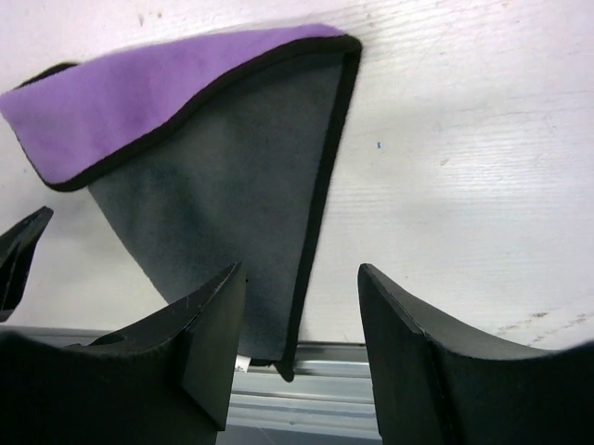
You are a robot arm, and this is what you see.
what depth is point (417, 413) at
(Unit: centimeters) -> 7.4
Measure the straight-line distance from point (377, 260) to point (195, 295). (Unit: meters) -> 0.188
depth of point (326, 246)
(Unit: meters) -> 0.280
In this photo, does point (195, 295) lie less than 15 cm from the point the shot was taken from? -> Yes.
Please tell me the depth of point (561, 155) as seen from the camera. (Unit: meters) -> 0.216
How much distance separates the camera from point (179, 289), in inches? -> 11.8
